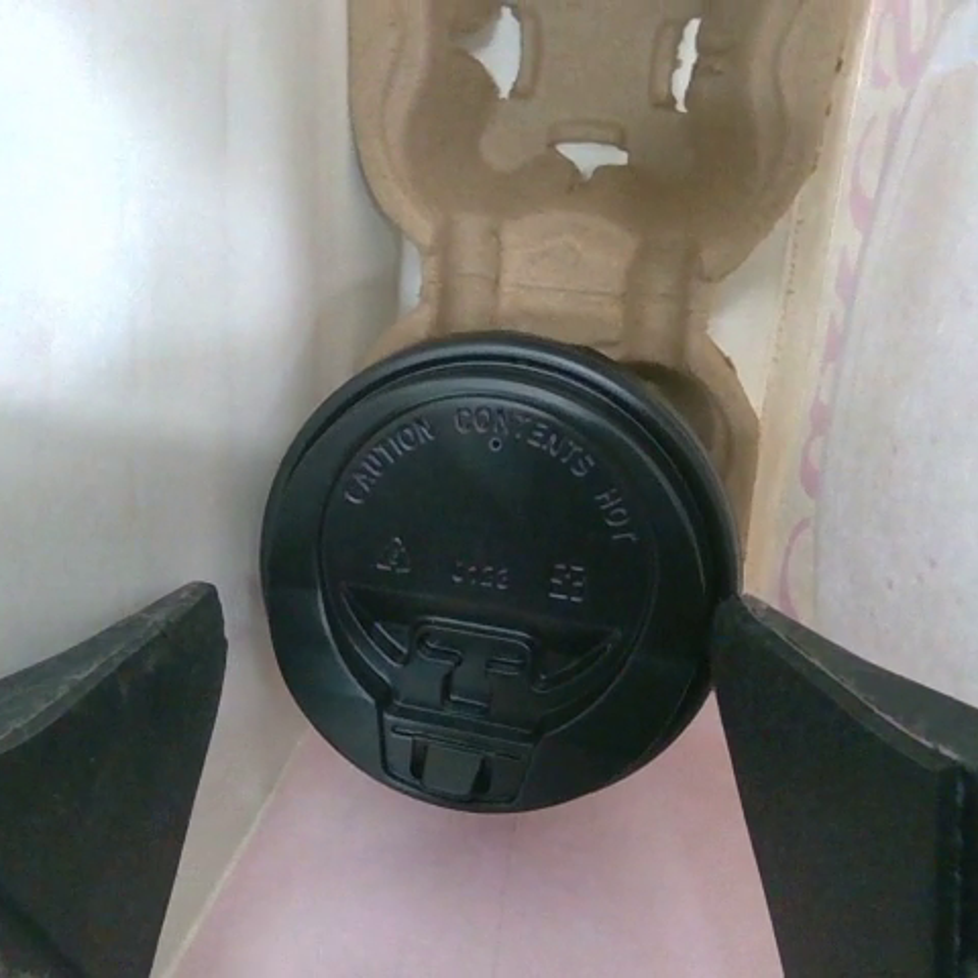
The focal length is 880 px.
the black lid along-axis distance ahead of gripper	0.2 inches
